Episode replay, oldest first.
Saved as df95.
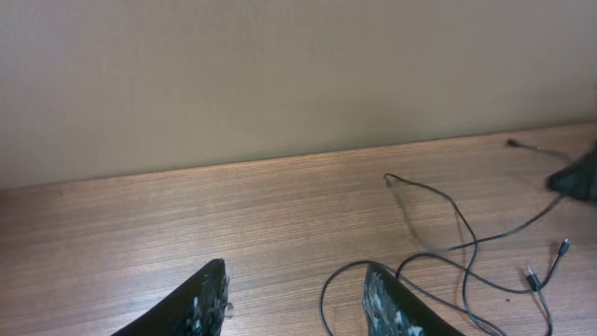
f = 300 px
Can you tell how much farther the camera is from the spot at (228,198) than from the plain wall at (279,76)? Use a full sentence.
The distance from the camera to the spot at (228,198) exceeds that to the plain wall at (279,76) by 88 mm.
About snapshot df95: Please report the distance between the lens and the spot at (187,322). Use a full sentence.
The distance between the camera and the spot at (187,322) comes out to 64 mm.
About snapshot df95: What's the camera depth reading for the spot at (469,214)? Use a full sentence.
In camera coordinates, the spot at (469,214) has a depth of 499 mm.
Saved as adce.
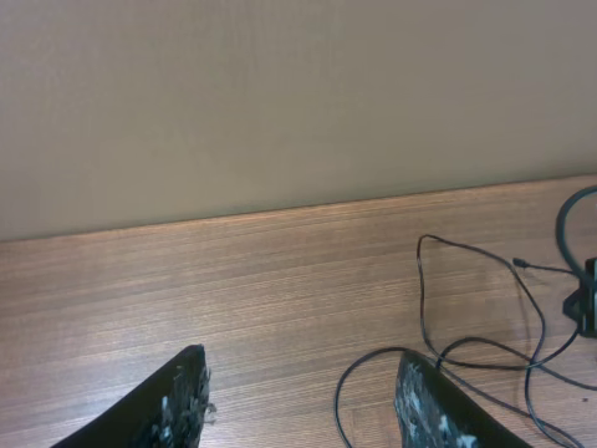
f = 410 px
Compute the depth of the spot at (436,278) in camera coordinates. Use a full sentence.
The camera is separated from the spot at (436,278) by 510 mm.
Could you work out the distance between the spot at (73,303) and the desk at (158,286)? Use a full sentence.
In the real scene, the spot at (73,303) and the desk at (158,286) are separated by 114 mm, point to point.
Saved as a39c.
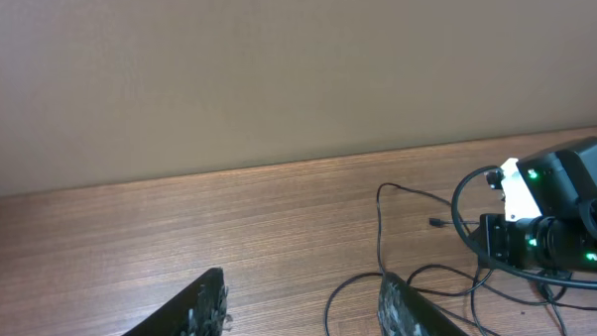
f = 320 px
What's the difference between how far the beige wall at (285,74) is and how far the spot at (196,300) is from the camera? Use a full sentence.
Depth-wise, the beige wall at (285,74) exceeds the spot at (196,300) by 395 mm.
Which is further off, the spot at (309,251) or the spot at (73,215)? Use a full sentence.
From the camera's viewpoint, the farther of the spot at (309,251) and the spot at (73,215) is the spot at (73,215).
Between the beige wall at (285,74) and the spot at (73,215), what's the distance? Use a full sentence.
Between the beige wall at (285,74) and the spot at (73,215), the distance is 451 mm.
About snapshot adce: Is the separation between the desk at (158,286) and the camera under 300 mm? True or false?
False.
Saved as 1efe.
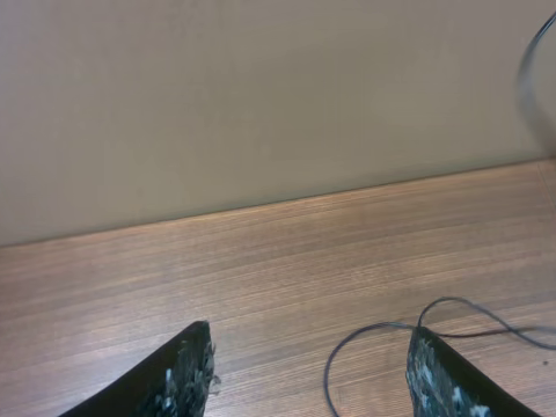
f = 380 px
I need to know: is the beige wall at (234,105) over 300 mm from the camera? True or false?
True.
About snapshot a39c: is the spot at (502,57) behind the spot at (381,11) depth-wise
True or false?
True.
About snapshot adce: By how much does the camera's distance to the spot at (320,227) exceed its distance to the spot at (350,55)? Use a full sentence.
The range offset of the spot at (320,227) beyond the spot at (350,55) is 151 mm.
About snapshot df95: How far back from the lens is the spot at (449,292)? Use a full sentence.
The camera sees the spot at (449,292) at a depth of 429 mm.
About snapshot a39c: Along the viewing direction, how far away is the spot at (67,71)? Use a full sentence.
From the lens, the spot at (67,71) is about 432 mm away.
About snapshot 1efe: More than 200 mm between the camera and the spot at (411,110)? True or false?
True.
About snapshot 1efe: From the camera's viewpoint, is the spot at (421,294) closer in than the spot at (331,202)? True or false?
True.
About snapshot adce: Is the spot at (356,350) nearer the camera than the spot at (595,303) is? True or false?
False.
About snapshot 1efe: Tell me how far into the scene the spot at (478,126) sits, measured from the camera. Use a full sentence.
The spot at (478,126) appears at a camera distance of 537 mm.
